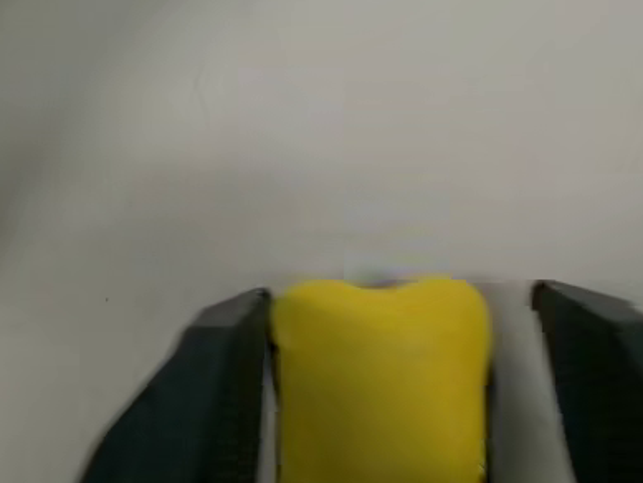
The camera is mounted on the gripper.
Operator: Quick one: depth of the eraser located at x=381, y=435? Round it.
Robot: It's roughly 9 cm from the lens.
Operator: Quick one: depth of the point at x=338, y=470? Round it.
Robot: It's roughly 9 cm from the lens.
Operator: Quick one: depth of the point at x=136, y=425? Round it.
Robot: It's roughly 7 cm from the lens.
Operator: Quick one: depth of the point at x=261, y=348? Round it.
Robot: It's roughly 10 cm from the lens.
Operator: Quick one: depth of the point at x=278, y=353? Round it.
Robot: It's roughly 10 cm from the lens.
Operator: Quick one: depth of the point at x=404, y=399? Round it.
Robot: It's roughly 9 cm from the lens.
